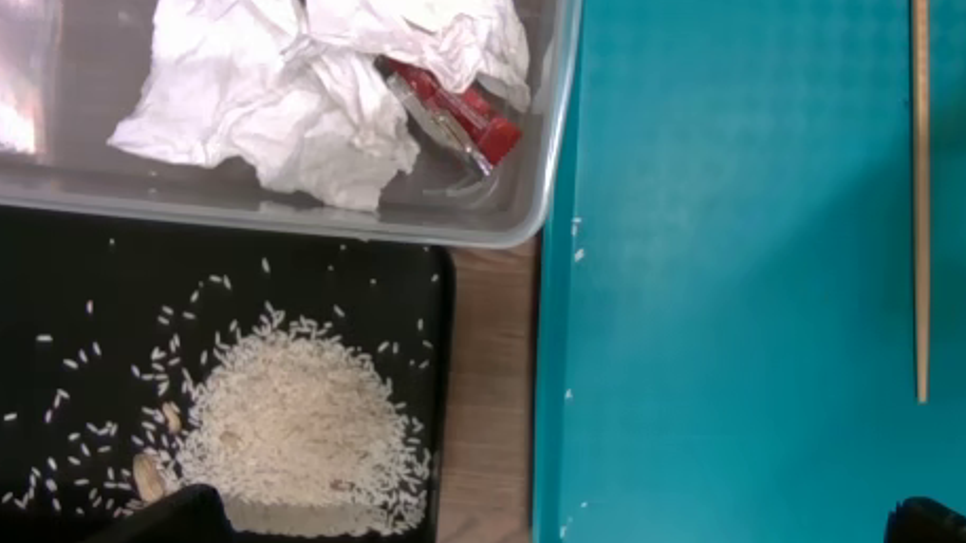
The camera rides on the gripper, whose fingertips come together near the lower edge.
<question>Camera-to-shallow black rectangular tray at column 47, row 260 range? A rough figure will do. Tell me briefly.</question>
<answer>Depth: 0.36 m.</answer>
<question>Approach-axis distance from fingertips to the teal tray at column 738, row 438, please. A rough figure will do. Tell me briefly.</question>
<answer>0.24 m.</answer>
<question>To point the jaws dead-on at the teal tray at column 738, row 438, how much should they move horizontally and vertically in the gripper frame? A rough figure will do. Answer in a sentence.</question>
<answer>The gripper should go 0.10 m to the right and 0.18 m down.</answer>
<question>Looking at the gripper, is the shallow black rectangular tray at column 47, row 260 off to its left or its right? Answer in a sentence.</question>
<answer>The answer is left.</answer>
